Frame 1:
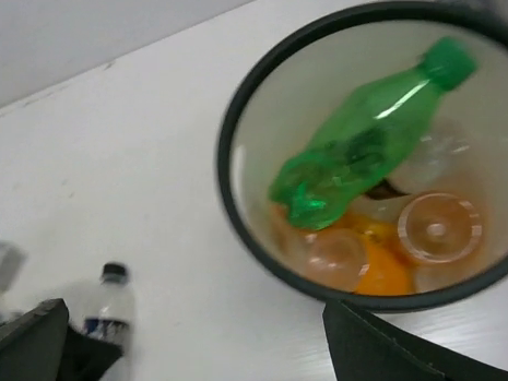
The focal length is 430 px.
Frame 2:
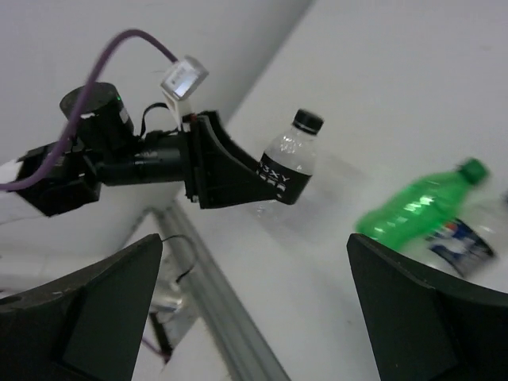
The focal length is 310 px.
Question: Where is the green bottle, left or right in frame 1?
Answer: right

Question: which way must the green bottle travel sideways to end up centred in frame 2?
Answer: left

